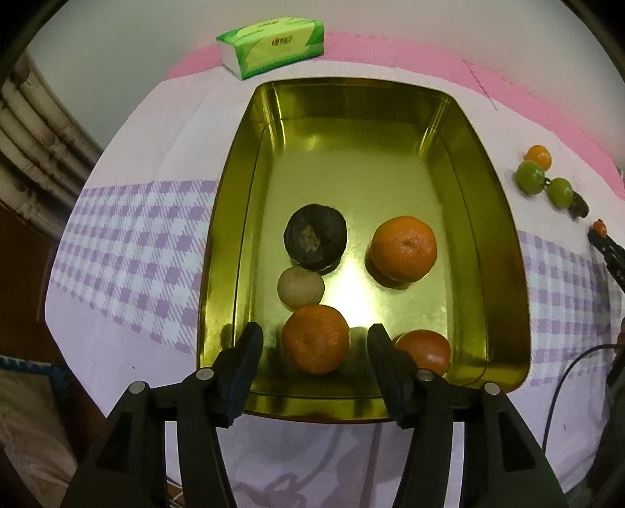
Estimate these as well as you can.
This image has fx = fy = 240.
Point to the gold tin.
(488, 219)
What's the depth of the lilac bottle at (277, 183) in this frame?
The camera can't see the lilac bottle from here.
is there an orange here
yep
